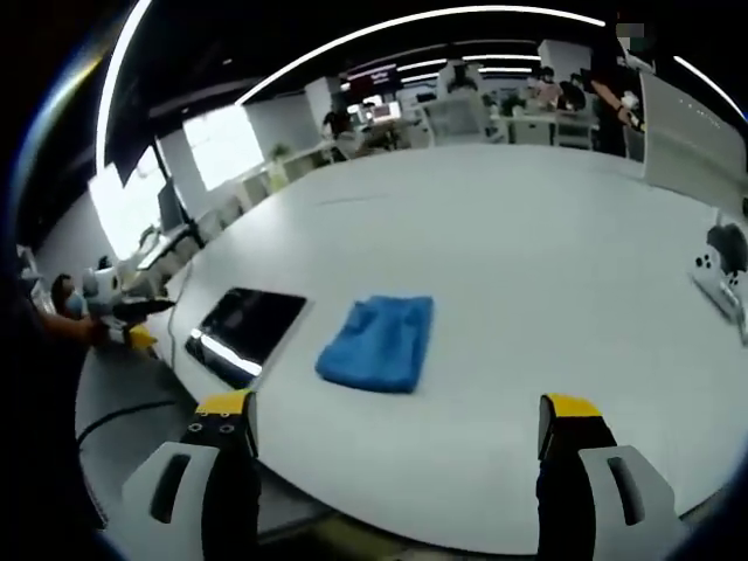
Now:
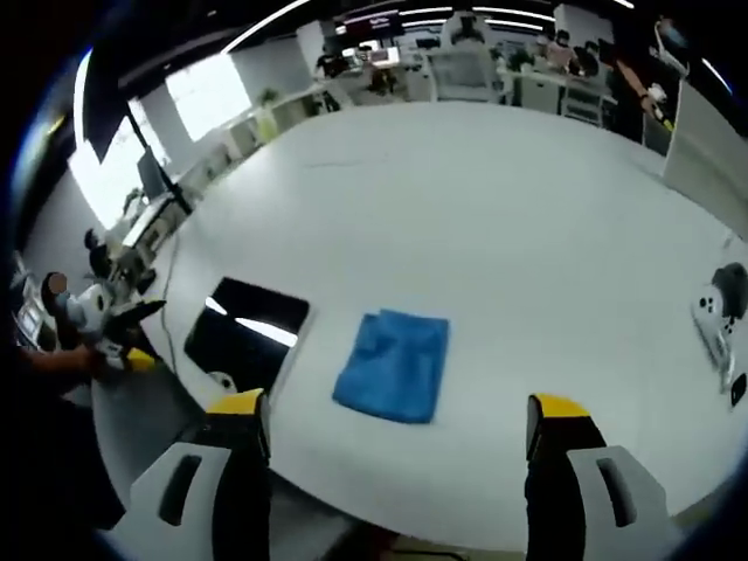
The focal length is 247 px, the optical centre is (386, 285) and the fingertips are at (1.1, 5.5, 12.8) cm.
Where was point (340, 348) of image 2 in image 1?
[329, 332]
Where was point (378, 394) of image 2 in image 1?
[359, 365]
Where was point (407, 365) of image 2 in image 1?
[389, 335]
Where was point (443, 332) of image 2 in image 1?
[427, 308]
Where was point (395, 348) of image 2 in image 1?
[378, 321]
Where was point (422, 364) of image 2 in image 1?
[404, 335]
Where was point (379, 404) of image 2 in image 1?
[360, 375]
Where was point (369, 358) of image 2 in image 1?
[354, 335]
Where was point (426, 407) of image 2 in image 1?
[408, 376]
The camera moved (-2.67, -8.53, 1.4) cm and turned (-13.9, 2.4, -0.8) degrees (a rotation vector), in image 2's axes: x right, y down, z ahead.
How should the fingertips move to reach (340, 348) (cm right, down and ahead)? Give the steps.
Same point in image 1: (329, 332)
Lens distortion: small
With the camera's turn undone = (329, 332) rotated by (13.9, -2.4, 0.8) degrees = (319, 271)
Disparity in y = 271 - 348 = -77 px
Pixels from centre = 271 - 285 = -14 px
Depth = (focal length * move down - pixels from centre * move ahead) / disparity = (247 * (-8.53) - (-14) * 1.4) / (-77) = (-2106.91 - (-19.6)) / (-77) = -2087.31 / (-77) = 27.1 cm
Right of the camera ≈ -5.2 cm
Down from the camera ≈ 7.2 cm
Offset = (right, down, depth) - fingertips = (-5.2, 7.2, 27.1) - (1.1, 5.5, 12.8) = (-6.3, 1.7, 14.3) cm
Would the fingertips close on that exact spot? no
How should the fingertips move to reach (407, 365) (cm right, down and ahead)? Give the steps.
Same point in image 1: (389, 335)
Lens distortion: small
With the camera's turn undone = (389, 335) rotated by (13.9, -2.4, 0.8) degrees = (378, 274)
Disparity in y = 274 - 365 = -91 px
Pixels from centre = 274 - 285 = -11 px
Depth = (focal length * move down - pixels from centre * move ahead) / disparity = (247 * (-8.53) - (-11) * 1.4) / (-91) = (-2106.91 - (-15.4)) / (-91) = -2091.51 / (-91) = 23.0 cm
Right of the camera ≈ 2.1 cm
Down from the camera ≈ 7.7 cm
Offset = (right, down, depth) - fingertips = (2.1, 7.7, 23.0) - (1.1, 5.5, 12.8) = (1.0, 2.2, 10.2) cm
Would the fingertips close on that exact spot? no
